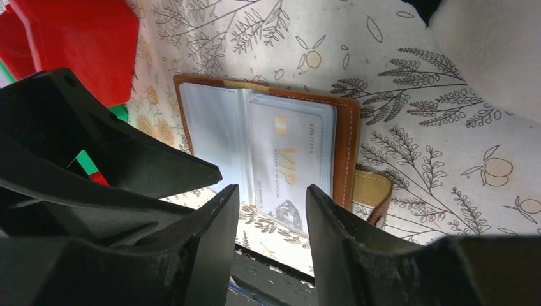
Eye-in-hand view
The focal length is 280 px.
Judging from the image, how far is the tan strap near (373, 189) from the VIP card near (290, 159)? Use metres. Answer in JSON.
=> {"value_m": 0.052}
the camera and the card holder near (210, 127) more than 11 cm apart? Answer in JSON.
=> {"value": true}
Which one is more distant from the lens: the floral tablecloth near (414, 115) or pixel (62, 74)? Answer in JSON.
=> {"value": "pixel (62, 74)"}
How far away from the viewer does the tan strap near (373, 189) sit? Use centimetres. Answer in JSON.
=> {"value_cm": 15.7}
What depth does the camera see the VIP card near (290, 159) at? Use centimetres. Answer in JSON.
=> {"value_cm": 17.2}
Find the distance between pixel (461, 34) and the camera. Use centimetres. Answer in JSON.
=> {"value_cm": 8.2}
